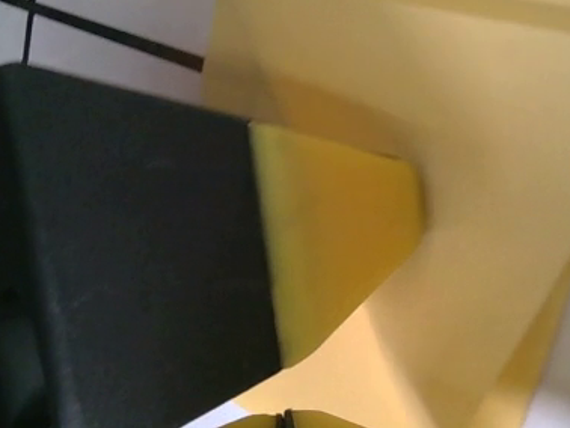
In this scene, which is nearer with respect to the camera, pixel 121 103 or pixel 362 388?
pixel 121 103

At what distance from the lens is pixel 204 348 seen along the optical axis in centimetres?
8.2

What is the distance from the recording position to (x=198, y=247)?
8.1 cm

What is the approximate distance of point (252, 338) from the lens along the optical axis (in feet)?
0.27

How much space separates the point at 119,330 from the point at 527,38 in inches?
3.19

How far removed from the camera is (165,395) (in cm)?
8.1

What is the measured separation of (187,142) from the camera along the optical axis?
0.261 ft

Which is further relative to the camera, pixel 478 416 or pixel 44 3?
pixel 44 3

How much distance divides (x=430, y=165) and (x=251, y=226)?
1.86 inches

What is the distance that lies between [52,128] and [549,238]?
81 mm

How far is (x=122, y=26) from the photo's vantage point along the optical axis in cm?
16.5

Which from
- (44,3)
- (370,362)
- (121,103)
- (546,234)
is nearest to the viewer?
(121,103)

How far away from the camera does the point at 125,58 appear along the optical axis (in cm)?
16.6

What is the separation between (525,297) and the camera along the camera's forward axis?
0.11 metres

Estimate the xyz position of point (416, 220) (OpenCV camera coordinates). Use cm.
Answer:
(2.4, 0.1, 10.8)

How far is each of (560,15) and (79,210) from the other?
0.08 meters

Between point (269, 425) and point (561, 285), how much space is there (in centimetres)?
5.6

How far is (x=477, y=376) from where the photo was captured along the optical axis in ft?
0.37

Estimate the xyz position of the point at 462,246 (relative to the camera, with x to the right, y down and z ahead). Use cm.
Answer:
(3.3, 0.6, 11.2)

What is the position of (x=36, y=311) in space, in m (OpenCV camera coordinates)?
(-0.032, 0.013, 0.077)

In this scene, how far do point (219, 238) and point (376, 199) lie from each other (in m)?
0.03

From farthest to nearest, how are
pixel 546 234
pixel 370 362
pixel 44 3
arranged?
pixel 44 3 → pixel 370 362 → pixel 546 234

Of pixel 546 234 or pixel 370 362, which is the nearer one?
pixel 546 234
